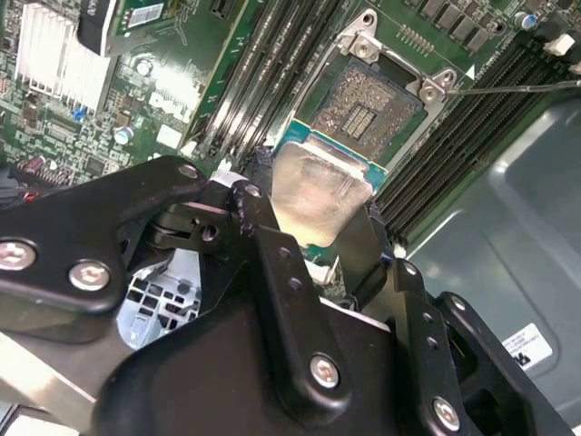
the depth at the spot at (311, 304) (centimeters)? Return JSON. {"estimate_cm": 7.6}
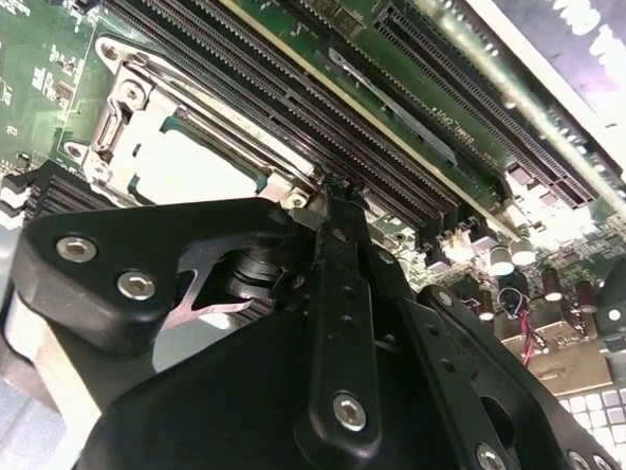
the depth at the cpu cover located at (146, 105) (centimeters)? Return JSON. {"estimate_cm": 14.1}
